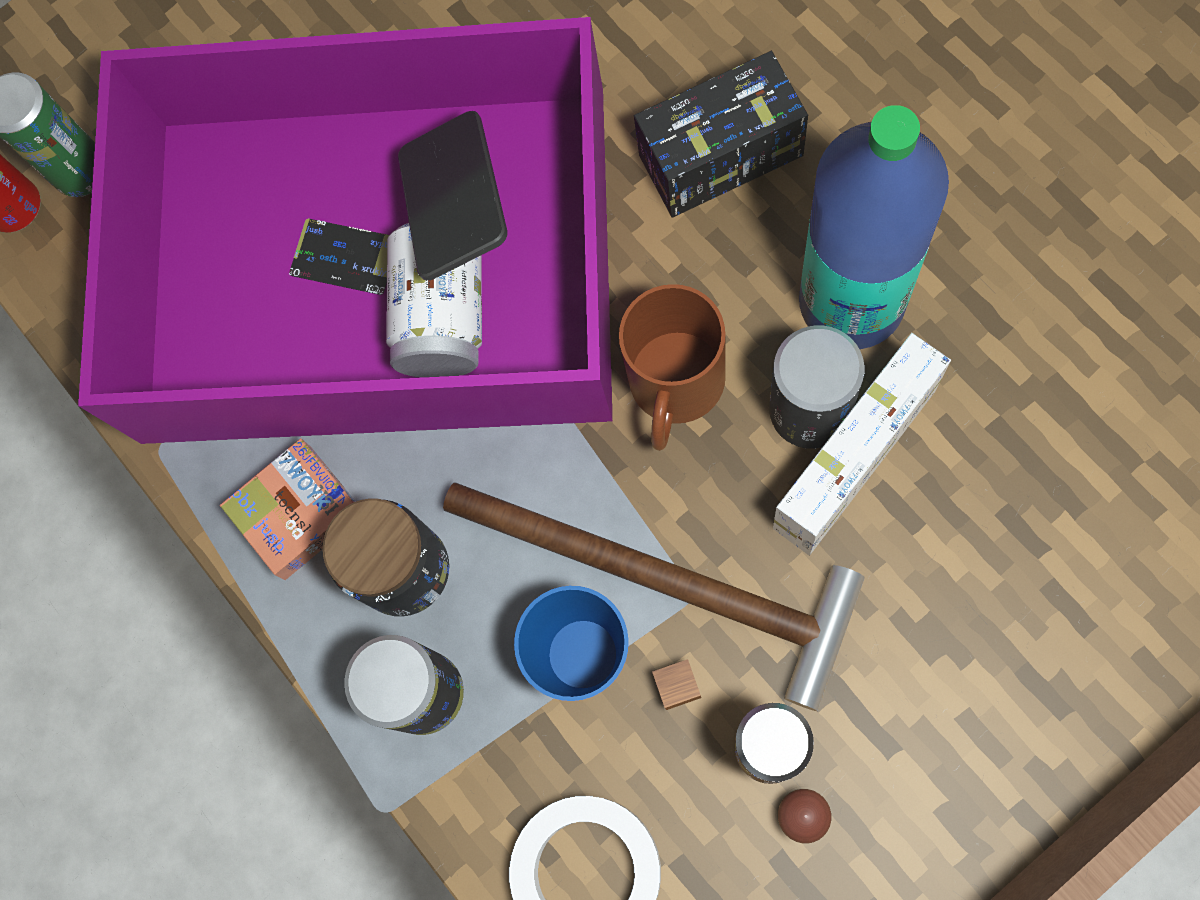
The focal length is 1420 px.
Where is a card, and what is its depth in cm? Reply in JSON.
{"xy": [341, 256], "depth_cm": 122.3}
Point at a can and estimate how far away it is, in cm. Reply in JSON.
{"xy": [403, 686], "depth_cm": 101.1}
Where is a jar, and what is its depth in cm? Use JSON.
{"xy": [431, 314], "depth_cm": 112.2}
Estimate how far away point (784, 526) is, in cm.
109.6
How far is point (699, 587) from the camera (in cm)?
110.7
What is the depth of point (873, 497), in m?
1.14
